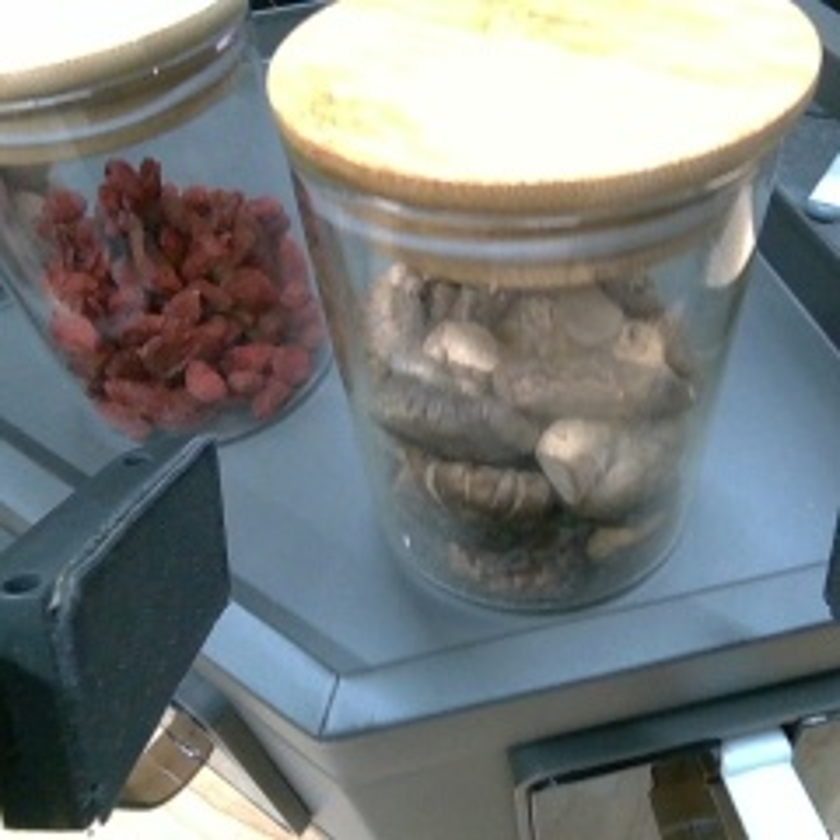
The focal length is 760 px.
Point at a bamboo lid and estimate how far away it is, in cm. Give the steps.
Pixel: (495, 106)
Edge pixels: (274, 106), (799, 106)
Apparent size = 799 - 274 = 525 px
Actual size ≈ 5.8 cm
Depth = focal length * actual size / apparent size = 760 * 5.8 / 525 = 8.4 cm
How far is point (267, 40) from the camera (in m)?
0.317
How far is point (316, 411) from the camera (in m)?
0.178
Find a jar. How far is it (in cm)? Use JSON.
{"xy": [530, 141], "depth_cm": 7.9}
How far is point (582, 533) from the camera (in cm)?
12.4
